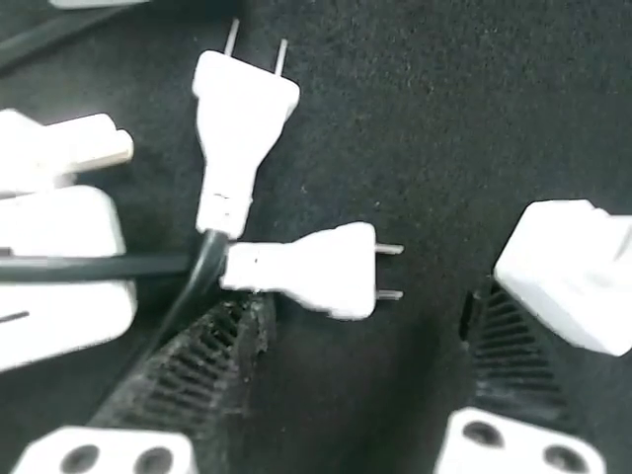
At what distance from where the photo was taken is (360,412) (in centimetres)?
12.7

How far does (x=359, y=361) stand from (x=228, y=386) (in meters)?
0.048

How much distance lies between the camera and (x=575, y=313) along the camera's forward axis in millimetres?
127

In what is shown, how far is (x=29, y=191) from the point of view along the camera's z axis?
8.2 cm

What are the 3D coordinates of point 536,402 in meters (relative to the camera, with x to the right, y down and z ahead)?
(0.041, 0.031, 0.082)

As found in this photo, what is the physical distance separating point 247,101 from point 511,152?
8.7 centimetres

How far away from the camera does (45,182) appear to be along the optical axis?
0.272 feet

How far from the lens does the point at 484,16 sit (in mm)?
135

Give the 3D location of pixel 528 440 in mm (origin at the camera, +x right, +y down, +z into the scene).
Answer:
(34, 33, 70)

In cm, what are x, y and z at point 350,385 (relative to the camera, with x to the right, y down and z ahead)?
(1.1, 4.3, 12.5)

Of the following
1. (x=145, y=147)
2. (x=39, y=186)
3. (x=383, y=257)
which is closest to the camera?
(x=39, y=186)

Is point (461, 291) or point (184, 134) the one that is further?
point (461, 291)

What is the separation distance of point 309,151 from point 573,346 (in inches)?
4.39

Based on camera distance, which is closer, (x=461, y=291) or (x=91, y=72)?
(x=91, y=72)

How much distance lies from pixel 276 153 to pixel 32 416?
3.24 inches

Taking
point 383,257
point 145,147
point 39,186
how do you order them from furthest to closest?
point 383,257
point 145,147
point 39,186

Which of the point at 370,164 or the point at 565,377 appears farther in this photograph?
the point at 370,164

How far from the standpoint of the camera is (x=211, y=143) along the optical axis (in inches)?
3.85

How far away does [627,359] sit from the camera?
162 mm

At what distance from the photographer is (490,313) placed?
0.107 m

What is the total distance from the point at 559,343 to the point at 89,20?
0.541 feet

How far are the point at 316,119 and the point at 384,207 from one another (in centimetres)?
3.1

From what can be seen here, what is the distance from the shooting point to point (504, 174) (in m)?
0.140
